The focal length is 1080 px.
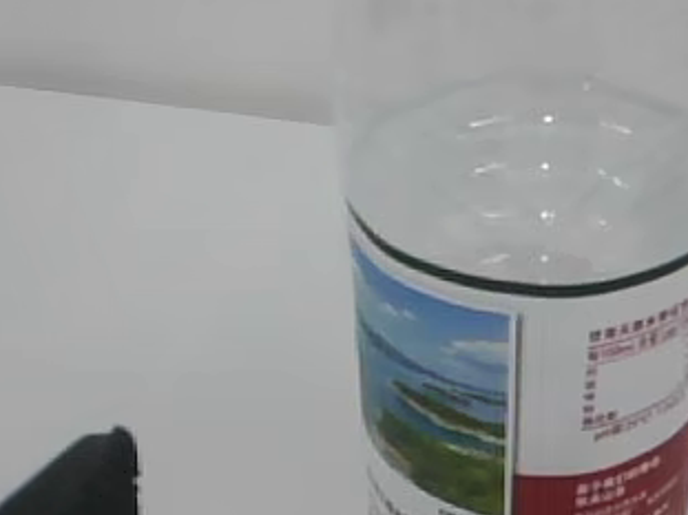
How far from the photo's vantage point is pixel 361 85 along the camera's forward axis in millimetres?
449

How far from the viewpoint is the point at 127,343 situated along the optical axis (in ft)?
1.126

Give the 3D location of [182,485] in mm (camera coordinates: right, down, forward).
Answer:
(-43, 60, 294)

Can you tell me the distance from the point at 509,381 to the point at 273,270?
216 millimetres

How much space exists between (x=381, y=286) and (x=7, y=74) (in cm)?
39.4

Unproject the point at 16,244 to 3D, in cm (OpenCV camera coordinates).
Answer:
(-11.5, -0.5, 39.3)

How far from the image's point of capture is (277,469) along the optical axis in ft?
0.968

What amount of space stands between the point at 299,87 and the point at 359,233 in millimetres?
304

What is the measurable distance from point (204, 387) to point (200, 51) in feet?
0.633

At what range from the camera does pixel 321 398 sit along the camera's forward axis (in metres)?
0.316

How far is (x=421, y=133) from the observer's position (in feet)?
0.497

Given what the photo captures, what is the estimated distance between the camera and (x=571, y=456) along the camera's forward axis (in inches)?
6.54

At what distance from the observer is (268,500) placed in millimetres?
287

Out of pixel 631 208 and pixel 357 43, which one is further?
pixel 357 43

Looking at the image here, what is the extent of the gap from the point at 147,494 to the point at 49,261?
12.0cm

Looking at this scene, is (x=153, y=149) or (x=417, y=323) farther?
(x=153, y=149)

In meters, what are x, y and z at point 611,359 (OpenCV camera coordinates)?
(0.039, 0.015, 0.156)

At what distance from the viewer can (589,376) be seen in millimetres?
157

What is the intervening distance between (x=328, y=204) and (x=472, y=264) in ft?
0.824

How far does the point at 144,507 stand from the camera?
289mm

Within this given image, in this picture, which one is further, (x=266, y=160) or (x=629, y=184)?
(x=266, y=160)
